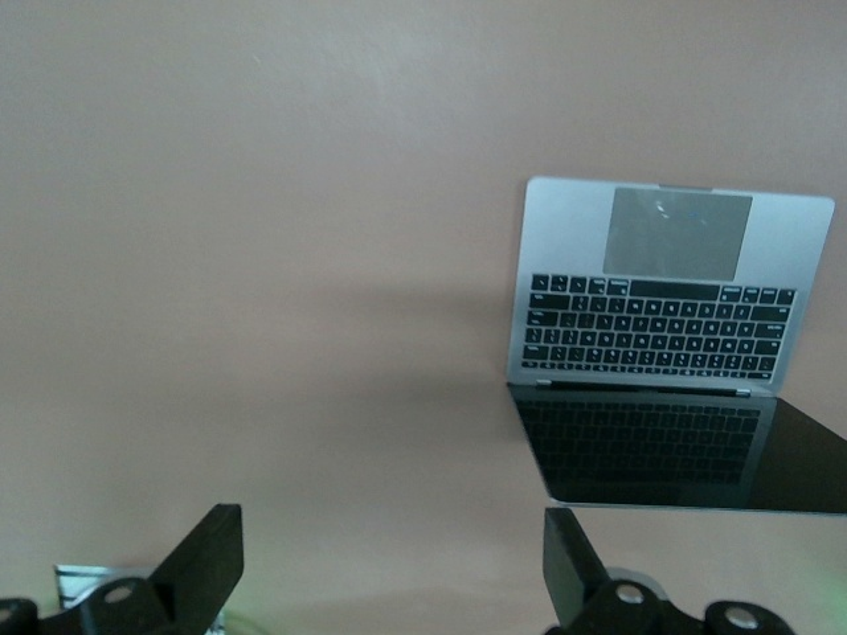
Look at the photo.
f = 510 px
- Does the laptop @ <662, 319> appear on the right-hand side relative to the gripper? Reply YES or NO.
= YES
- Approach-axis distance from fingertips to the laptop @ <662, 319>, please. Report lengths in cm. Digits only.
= 36.6
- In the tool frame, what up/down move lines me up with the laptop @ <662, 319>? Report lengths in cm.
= 3.4 up
